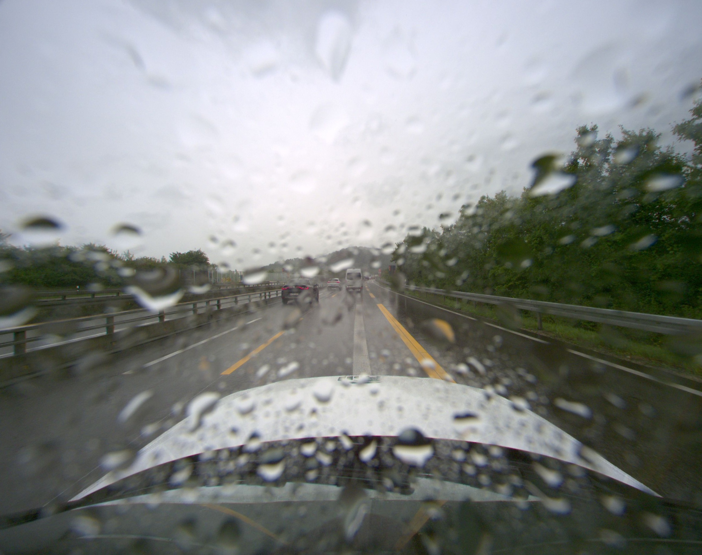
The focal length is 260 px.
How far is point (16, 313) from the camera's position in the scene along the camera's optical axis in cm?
1048

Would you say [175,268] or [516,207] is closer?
[516,207]

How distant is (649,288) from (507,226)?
8.74 m

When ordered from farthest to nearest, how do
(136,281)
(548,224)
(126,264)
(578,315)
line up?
(126,264)
(136,281)
(548,224)
(578,315)

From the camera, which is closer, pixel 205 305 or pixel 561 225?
pixel 205 305

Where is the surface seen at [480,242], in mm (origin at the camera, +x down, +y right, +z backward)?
(-2355, 8808, -18526)

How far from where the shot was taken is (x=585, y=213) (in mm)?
10064

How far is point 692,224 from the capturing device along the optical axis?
8.01 meters

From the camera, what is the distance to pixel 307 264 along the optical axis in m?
67.6

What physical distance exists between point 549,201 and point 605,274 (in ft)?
12.4

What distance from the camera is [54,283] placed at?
32.6 meters

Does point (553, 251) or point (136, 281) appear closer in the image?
point (553, 251)

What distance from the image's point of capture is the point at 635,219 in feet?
32.1

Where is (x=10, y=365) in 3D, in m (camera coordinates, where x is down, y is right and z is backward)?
(1.35, -5.26, -4.01)

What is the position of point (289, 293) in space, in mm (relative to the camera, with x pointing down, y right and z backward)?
(992, -3789, -14902)

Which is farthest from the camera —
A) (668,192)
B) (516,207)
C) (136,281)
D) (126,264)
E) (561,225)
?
(126,264)

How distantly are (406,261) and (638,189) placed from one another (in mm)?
39845

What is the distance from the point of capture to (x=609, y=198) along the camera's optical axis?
9.92 m

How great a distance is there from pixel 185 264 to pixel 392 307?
167 ft

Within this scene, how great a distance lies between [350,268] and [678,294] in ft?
75.7

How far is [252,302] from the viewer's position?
43.4 ft

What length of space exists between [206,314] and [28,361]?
521 cm

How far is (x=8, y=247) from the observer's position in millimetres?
29567
